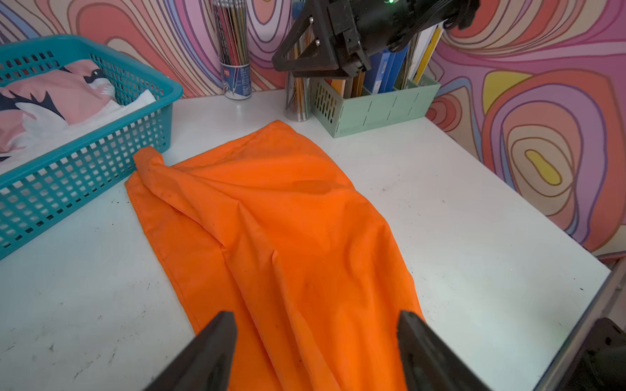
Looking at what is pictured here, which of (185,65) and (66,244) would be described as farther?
(185,65)

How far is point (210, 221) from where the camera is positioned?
32.9cm

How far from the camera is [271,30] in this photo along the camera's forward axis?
0.573m

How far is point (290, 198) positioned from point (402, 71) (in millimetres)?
426

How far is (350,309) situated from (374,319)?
32 millimetres

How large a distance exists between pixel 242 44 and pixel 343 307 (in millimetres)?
522

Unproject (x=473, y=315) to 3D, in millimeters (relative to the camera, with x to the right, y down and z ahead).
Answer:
(233, 163, 340)

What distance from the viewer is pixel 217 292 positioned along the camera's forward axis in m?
0.297

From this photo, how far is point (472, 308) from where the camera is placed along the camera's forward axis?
0.347 meters

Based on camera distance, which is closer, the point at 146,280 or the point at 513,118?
the point at 146,280

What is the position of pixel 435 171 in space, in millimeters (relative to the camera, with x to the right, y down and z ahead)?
(284, -53, 541)

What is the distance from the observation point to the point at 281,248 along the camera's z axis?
349 millimetres

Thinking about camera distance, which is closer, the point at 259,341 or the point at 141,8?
the point at 259,341

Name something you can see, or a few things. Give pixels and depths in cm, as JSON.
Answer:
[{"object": "orange cloth", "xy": [287, 222], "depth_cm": 37.0}]

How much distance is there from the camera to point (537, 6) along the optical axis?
463 mm

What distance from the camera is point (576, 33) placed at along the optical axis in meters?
0.425

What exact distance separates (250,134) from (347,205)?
0.262 metres

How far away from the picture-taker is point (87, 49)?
0.414 metres
